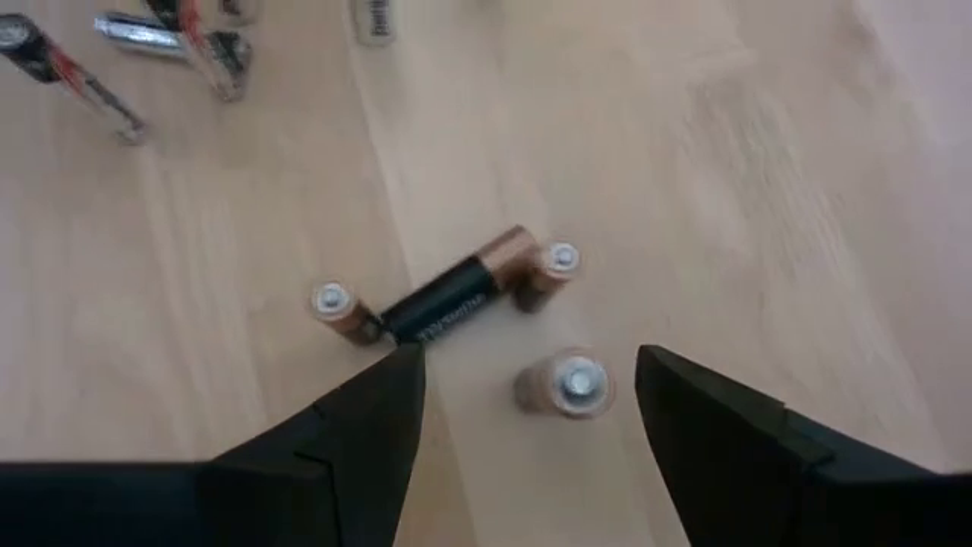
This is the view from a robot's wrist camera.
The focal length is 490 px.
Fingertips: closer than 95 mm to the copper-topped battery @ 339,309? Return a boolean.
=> True
